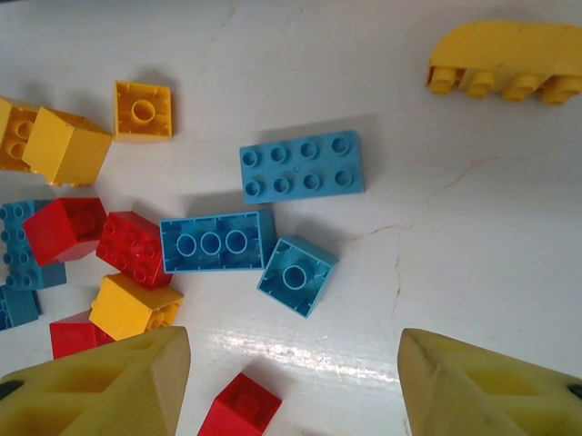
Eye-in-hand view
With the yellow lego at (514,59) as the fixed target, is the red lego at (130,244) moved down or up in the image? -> up
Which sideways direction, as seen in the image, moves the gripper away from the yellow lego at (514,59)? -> left
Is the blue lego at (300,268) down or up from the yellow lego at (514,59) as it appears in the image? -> down
